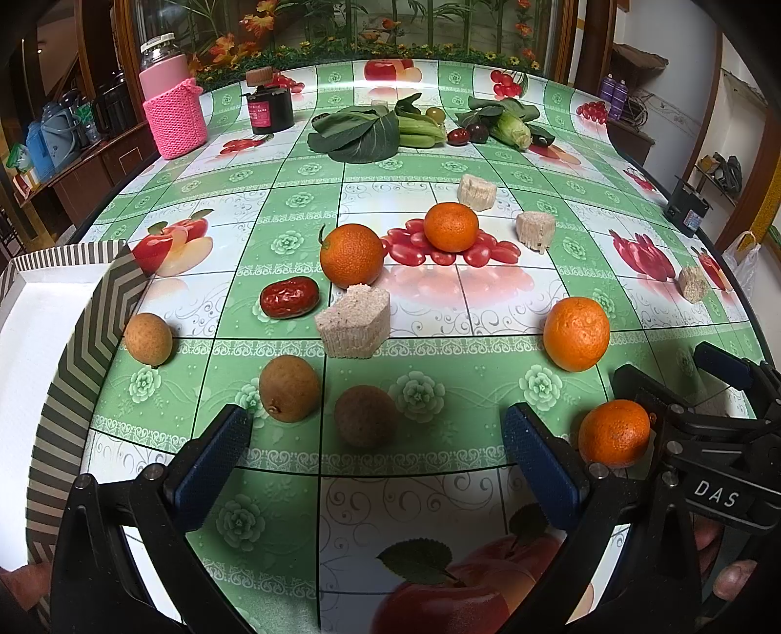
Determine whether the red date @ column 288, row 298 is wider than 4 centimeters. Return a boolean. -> false
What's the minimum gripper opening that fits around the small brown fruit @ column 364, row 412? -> 2.2 centimeters
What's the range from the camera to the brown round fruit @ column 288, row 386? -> 10.2 centimeters
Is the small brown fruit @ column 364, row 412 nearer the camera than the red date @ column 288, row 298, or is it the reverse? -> the small brown fruit
